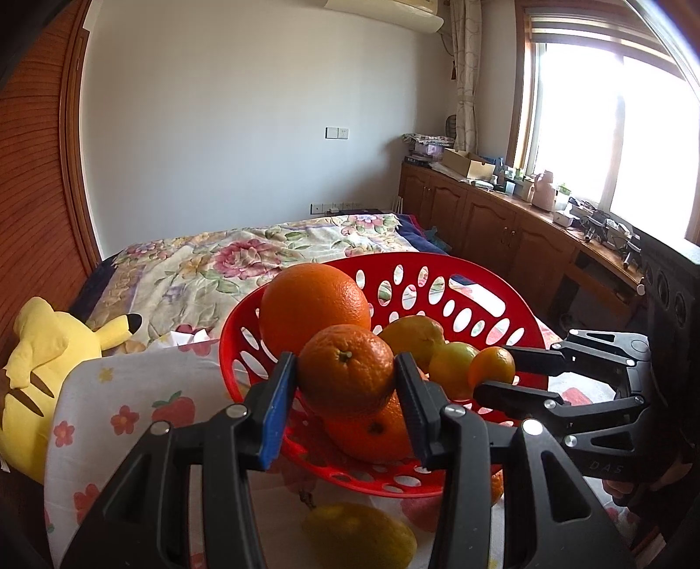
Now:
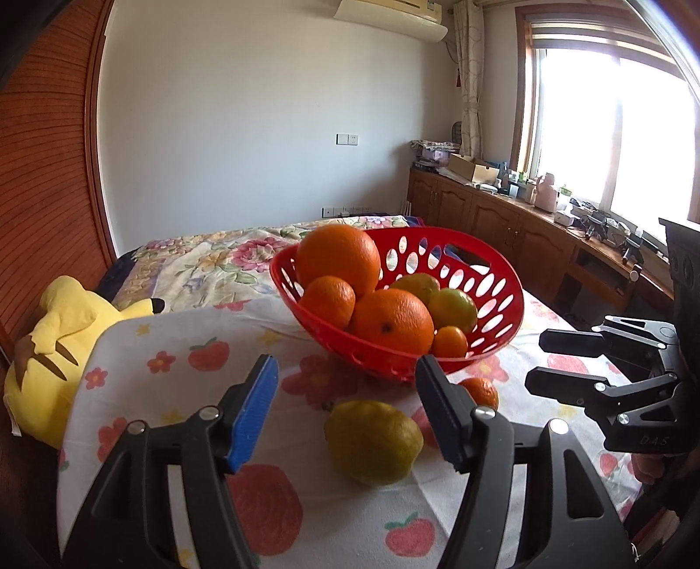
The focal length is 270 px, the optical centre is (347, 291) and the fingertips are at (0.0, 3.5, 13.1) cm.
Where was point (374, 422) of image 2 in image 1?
[361, 539]
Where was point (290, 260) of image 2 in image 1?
[255, 312]
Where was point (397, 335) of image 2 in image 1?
[392, 437]
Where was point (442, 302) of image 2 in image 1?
[448, 364]
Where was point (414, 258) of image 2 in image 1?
[411, 290]
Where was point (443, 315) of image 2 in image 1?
[448, 378]
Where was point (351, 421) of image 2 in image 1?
[334, 534]
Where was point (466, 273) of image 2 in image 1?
[474, 311]
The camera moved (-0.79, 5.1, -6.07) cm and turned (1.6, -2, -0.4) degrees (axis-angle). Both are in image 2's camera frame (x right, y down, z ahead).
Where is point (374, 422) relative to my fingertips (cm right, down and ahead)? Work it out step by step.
In image 1: (361, 539)
Lens distortion: too large to triangulate
Depth ~ 15.1 cm
Right of the camera ~ 1.6 cm
Down from the camera ~ 8.0 cm
From the fingertips = (right, down, depth) - fingertips = (1.6, 8.0, 15.1) - (0.0, 3.5, 13.1) = (1.6, 4.5, 2.0) cm
Between the fingers? no
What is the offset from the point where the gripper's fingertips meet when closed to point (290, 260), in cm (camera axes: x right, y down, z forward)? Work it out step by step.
In image 1: (255, 312)
Lens distortion: small
Corrected for the turn = (255, 312) rotated by (-1.6, 2, 0.4) degrees = (265, 319)
Parallax in y = 319 - 260 = 59 px
Pixels from centre = 319 - 291 = 28 px
Depth = (focal length * move down - pixels from centre * move ahead) / parallax = (270 * 5.1 - 28 * (-6.07)) / 59 = (1377 - (-169.96)) / 59 = 1546.96 / 59 = 26.2 cm
Right of the camera = (x - centre x) * depth / focal length = (290 - 347) * 26.2 / 270 = -5.5 cm
Down from the camera = (y - centre y) * depth / focal length = (260 - 291) * 26.2 / 270 = -3.0 cm
From the fingertips = (right, down, depth) - fingertips = (-5.5, -3.0, 26.2) - (0.0, 3.5, 13.1) = (-5.5, -6.5, 13.1) cm
Between the fingers? no
